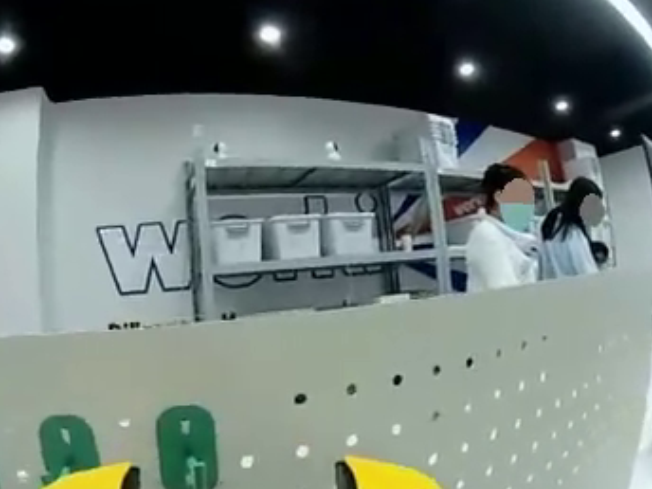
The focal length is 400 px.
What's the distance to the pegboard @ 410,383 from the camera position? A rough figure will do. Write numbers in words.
Nineteen centimetres.

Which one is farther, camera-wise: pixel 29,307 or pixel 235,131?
Pixel 235,131.

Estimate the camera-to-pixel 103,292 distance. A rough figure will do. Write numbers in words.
Two hundred twenty centimetres.

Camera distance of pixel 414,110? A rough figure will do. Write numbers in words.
Three hundred fifty-eight centimetres.

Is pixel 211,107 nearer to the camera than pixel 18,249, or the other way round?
Pixel 18,249.

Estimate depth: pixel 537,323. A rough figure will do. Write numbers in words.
Twenty-four centimetres.

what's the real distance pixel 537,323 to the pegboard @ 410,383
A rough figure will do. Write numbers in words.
Eleven centimetres.

